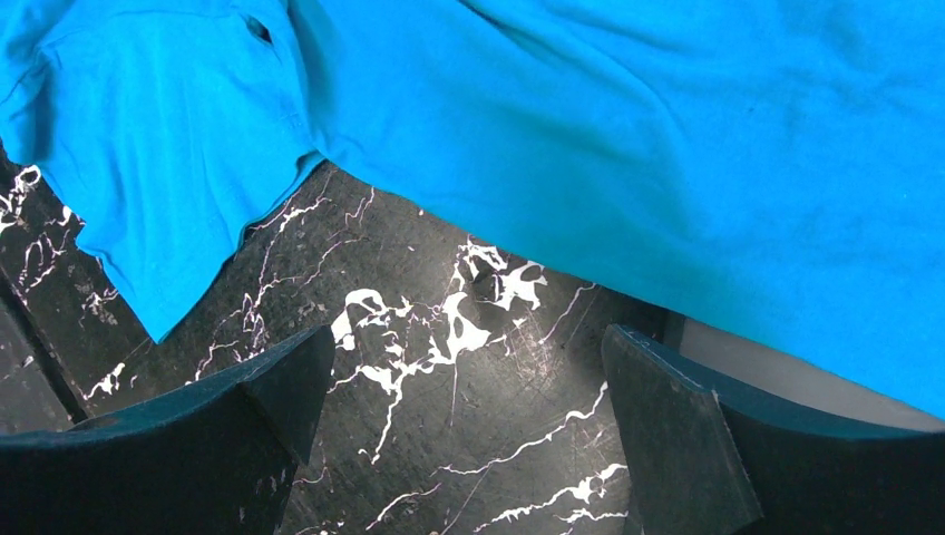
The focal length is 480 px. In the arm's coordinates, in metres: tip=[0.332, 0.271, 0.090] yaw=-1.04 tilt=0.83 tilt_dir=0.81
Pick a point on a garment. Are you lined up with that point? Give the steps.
Garment: pixel (687, 147)
Going straight down, the gripper lands at: (499, 298)
Error right in the picture ≈ 0.076 m
Error up in the picture ≈ 0.062 m
Picture right, in the arm's axes = (cos(yaw), sin(yaw)) = (cos(-1.04), sin(-1.04)) = (0.506, -0.862)
Picture up, in the arm's axes = (-sin(yaw), cos(yaw)) = (0.862, 0.506)
Move = error right × picture right + error up × picture up = 0.076 × (0.506, -0.862) + 0.062 × (0.862, 0.506) = (0.092, -0.034) m
Goal = tip + move = (0.332, 0.271) + (0.092, -0.034) = (0.424, 0.237) m
Distance to move = √(0.092² + (-0.034)²) = 0.098 m
Lined up (within 0.02 m)? 0.098 ≥ 0.02, so no
